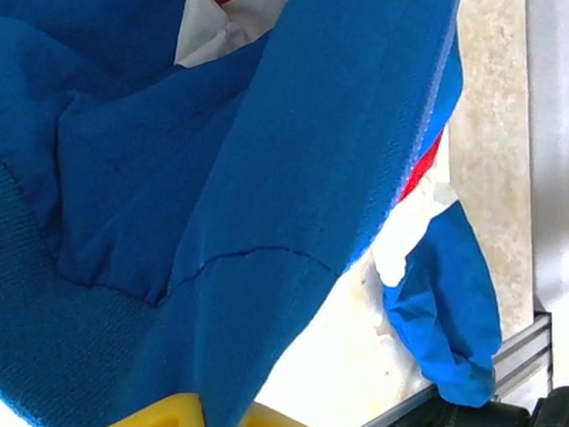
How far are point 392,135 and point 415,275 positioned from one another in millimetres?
377

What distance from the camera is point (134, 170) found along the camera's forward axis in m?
0.23

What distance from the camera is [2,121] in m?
0.20

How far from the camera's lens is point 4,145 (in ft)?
0.65

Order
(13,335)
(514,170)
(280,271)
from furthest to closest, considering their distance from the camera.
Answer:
1. (514,170)
2. (13,335)
3. (280,271)

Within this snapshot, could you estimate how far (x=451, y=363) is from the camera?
0.49 meters

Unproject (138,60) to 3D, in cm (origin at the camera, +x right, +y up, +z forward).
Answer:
(-7.0, 7.3, 26.1)

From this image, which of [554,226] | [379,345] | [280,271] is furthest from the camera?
[554,226]

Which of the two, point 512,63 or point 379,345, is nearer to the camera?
point 379,345

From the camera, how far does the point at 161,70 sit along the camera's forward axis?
10.60 inches

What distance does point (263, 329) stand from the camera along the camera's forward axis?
91mm

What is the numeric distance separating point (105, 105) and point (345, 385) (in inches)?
11.53

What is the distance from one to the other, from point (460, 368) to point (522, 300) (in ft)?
0.88

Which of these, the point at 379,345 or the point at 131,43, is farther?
the point at 379,345

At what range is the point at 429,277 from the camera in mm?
497

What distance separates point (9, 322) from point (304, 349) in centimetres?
24.5

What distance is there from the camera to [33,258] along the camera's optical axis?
19.7 centimetres

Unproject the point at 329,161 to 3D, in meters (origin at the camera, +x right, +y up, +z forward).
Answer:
(0.008, 0.010, 0.111)

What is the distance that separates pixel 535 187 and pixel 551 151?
0.05m

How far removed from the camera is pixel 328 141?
0.373ft

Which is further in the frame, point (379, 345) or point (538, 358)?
point (538, 358)

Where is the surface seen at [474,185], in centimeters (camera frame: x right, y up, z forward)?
(19.7, 2.9, 61.6)

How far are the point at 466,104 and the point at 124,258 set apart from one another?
479 millimetres
